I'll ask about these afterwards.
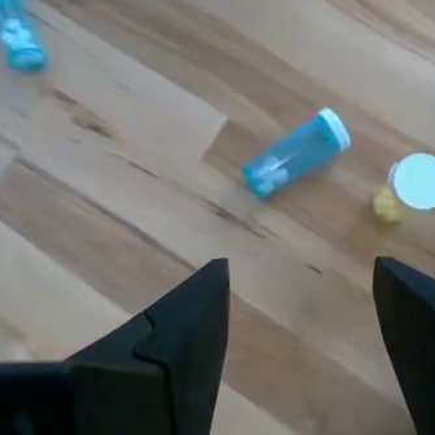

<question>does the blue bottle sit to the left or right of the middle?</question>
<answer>Right</answer>
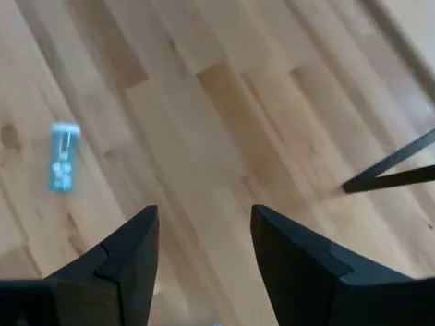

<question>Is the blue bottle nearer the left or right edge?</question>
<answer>Left</answer>
